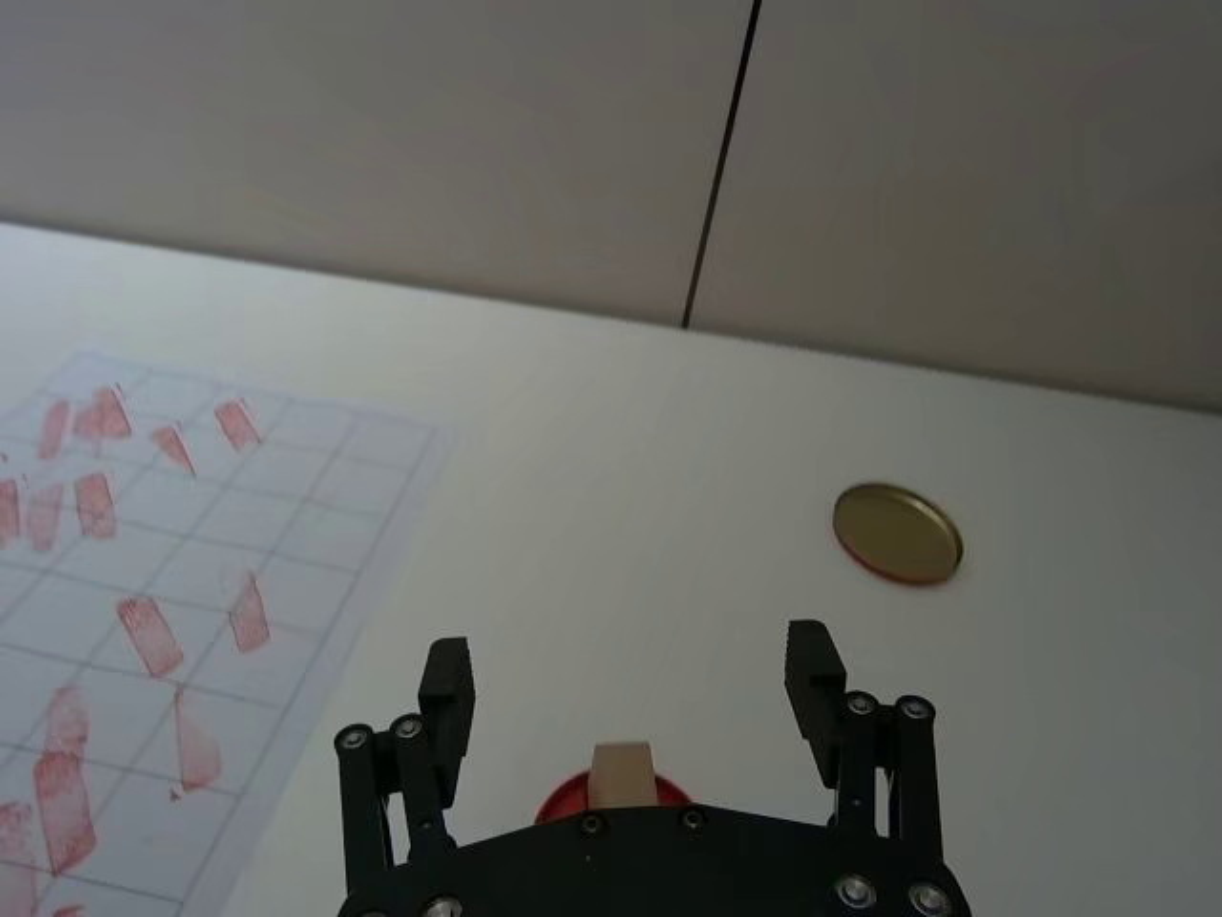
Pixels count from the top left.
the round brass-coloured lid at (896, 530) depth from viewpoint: 37.2 cm
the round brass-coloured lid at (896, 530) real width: 6.5 cm
